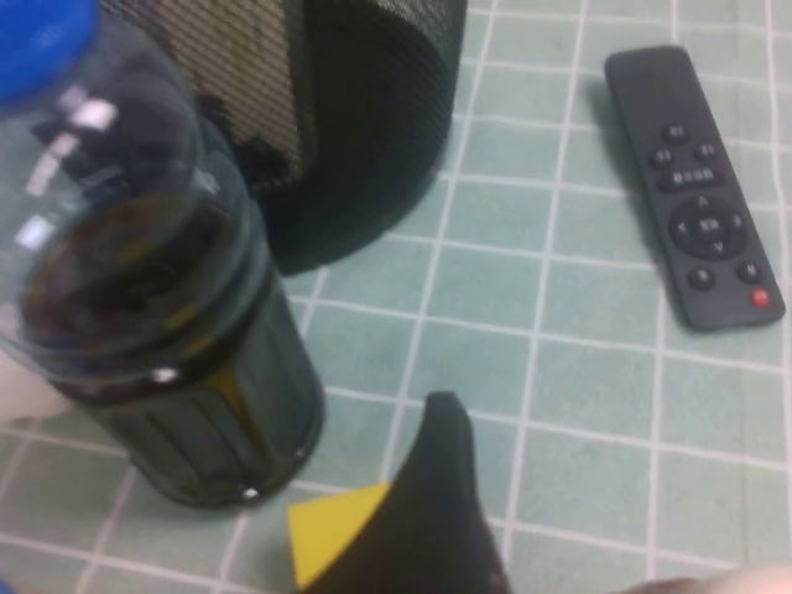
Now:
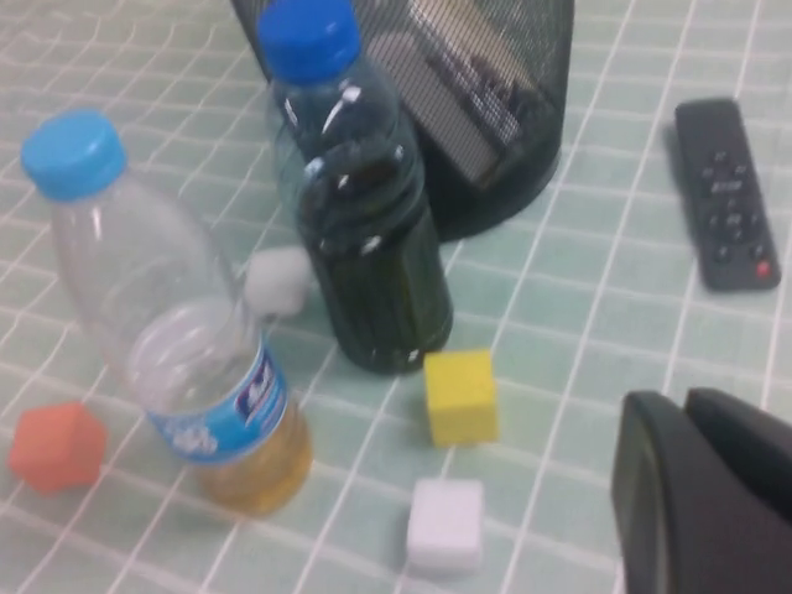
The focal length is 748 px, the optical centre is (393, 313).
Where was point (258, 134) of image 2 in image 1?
out of view
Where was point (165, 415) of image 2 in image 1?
out of view
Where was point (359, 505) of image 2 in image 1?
out of view
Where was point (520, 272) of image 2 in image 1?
[416, 316]
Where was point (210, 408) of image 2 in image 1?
out of view
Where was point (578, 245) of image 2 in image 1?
[494, 269]
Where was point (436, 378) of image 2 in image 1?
[315, 541]
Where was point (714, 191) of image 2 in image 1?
[677, 183]
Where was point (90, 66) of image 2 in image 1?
out of view
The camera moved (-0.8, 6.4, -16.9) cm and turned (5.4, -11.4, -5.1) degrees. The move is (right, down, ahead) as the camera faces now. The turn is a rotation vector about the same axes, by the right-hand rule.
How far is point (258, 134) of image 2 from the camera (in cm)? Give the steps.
In image 1: out of view, so can't triangulate
Depth by eye ~ 68.1 cm
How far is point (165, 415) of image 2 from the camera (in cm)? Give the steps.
In image 1: out of view, so can't triangulate
Depth by eye ~ 33.2 cm
